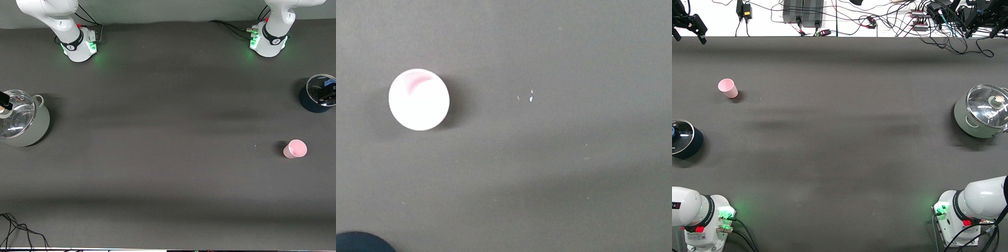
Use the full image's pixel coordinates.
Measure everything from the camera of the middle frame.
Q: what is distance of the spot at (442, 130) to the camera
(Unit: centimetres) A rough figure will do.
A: 55cm.
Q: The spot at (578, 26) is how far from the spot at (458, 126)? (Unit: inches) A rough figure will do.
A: 9in.
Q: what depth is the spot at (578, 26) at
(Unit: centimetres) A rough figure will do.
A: 54cm.
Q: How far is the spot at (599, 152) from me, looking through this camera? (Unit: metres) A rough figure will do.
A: 0.58m.
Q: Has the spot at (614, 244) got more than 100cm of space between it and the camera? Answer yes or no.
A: No.
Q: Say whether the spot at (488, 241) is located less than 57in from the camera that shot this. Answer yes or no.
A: Yes.
